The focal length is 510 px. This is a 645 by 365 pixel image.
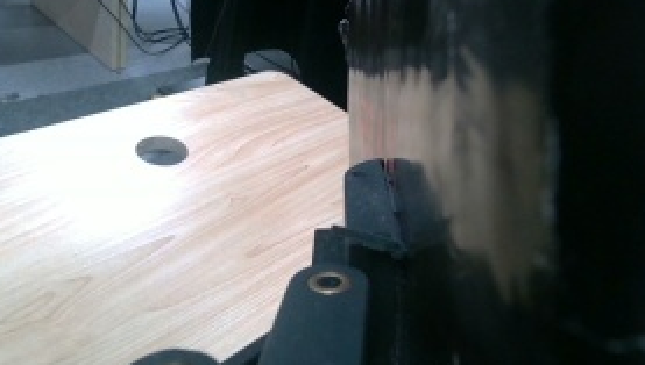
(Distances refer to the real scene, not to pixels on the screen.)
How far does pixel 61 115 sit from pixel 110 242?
4.086ft

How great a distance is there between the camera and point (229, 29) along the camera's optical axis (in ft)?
5.197

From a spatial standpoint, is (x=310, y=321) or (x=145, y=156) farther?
(x=145, y=156)

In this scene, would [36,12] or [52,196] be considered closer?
[52,196]

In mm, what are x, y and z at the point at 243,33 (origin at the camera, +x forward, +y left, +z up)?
(1637, 254, 482)

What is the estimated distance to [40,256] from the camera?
380 mm

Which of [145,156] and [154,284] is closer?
[154,284]

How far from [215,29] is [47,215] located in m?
1.294

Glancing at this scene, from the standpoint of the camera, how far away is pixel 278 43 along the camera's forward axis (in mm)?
1784

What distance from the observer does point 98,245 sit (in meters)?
0.400

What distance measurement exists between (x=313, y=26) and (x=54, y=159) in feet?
4.222

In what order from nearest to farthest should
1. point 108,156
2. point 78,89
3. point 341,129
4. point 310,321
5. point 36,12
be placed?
point 310,321, point 108,156, point 341,129, point 78,89, point 36,12

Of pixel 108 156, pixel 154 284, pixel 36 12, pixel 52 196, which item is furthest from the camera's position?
pixel 36 12

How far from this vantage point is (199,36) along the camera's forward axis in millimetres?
1619

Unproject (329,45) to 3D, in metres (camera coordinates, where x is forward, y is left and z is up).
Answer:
(1.635, -0.024, 0.447)

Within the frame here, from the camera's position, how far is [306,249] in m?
0.449

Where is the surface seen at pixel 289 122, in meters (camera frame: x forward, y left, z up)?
(0.609, 0.038, 0.073)

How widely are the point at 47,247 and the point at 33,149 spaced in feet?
0.408

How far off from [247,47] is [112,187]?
4.341 feet

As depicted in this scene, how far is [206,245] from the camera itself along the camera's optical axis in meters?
0.427

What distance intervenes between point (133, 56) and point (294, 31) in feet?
1.941

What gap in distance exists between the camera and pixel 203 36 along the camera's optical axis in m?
1.623

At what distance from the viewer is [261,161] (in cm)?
53.6
